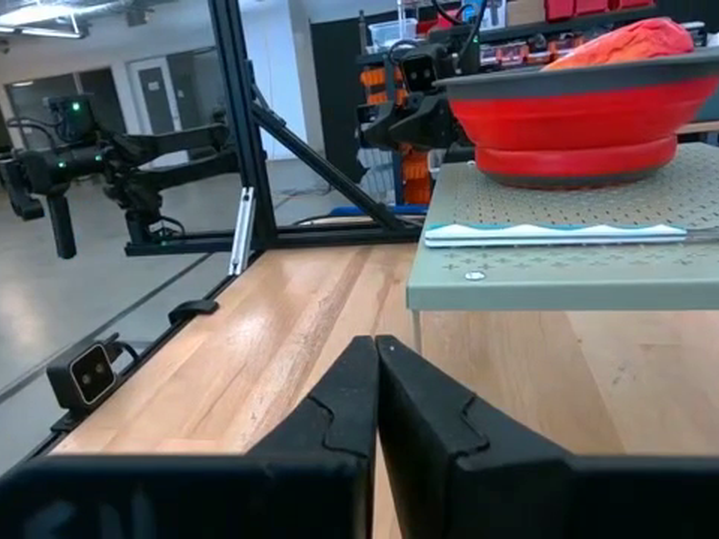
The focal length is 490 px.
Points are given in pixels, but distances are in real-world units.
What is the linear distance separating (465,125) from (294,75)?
4.980 meters

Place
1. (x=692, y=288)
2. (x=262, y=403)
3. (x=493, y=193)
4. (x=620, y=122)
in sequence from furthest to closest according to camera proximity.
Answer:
1. (x=262, y=403)
2. (x=493, y=193)
3. (x=620, y=122)
4. (x=692, y=288)

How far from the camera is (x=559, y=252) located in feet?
0.790

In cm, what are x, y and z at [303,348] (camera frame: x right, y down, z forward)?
(-5.8, 7.9, 48.5)

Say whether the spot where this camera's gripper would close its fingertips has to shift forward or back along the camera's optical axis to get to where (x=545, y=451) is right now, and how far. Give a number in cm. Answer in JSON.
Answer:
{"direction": "back", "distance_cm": 5.0}

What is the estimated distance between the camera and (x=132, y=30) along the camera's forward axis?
4470mm

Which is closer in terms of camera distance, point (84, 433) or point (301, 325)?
point (84, 433)

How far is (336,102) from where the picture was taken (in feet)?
15.352

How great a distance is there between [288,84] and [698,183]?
5.072 meters

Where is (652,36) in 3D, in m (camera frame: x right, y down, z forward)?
(0.185, -0.148, 0.318)

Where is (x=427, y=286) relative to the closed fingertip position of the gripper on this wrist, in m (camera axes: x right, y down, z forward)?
(0.027, -0.011, 0.107)

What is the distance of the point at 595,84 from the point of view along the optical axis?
0.295m

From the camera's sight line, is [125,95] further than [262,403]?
Yes

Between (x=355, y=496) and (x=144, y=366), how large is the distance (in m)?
0.504

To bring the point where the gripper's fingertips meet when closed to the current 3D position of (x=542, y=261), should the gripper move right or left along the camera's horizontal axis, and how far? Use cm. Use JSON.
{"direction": "right", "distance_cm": 8.2}

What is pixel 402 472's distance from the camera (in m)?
0.081

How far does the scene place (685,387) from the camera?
37.5 centimetres

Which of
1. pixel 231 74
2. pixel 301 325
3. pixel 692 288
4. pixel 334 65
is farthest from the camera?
pixel 334 65

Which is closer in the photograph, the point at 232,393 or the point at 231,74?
the point at 232,393

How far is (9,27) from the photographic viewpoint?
4.219 metres

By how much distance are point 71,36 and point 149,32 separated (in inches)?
28.78

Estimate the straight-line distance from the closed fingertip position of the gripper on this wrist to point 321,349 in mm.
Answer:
376

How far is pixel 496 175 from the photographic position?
0.378 m

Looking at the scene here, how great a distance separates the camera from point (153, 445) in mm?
364

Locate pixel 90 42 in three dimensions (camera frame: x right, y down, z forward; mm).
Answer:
(-2602, -2196, 4457)

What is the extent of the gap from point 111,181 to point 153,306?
7.124 ft

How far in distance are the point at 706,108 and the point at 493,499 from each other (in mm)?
2396
